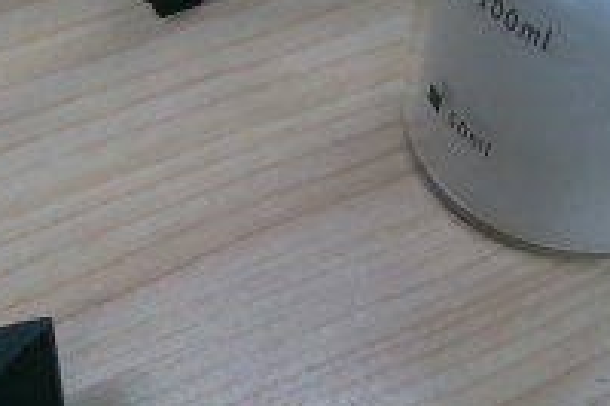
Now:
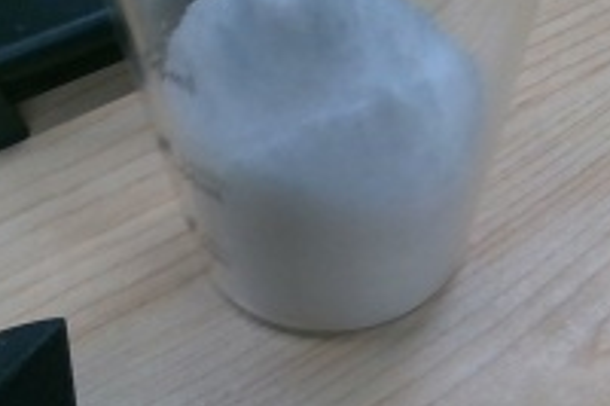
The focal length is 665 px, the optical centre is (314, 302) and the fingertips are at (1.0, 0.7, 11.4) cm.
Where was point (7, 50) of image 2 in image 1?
out of view
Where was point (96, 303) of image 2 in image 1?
[285, 192]
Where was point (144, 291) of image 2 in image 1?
[342, 185]
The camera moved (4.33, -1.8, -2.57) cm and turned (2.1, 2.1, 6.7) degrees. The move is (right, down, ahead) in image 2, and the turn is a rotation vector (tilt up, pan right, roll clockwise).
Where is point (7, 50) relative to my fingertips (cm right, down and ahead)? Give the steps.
Match in image 1: out of view, so can't triangulate
Estimated depth ≈ 20.5 cm
Right of the camera ≈ -9.6 cm
Down from the camera ≈ -7.9 cm
Offset = (right, down, depth) - fingertips = (-9.6, -7.9, 20.5) - (1.0, 0.7, 11.4) = (-10.6, -8.6, 9.1) cm
Is that point where the fingertips would close? no
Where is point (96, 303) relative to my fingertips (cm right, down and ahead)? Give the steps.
Match in image 1: (285, 192)
Lens distortion: small
With the camera's turn undone = (285, 192) rotated by (-2.1, -2.1, -6.7) degrees = (250, 222)
Disparity in x = 250 - 96 = 154 px
Pixels from centre = 250 - 314 = -64 px
Depth = (focal length × move right - pixels from centre × move ahead) / disparity = (665 × 4.33 - (-64) × (-2.57)) / 154 = (2879.45 - 164.48) / 154 = 2714.97 / 154 = 17.6 cm
Right of the camera = (x - centre x) × depth / focal length = (96 - 314) × 17.6 / 665 = -5.8 cm
Down from the camera = (y - centre y) × depth / focal length = (303 - 302) × 17.6 / 665 = 0.0 cm
Offset = (right, down, depth) - fingertips = (-5.8, 0.0, 17.6) - (1.0, 0.7, 11.4) = (-6.8, -0.7, 6.2) cm
Is that point where the fingertips would close? no
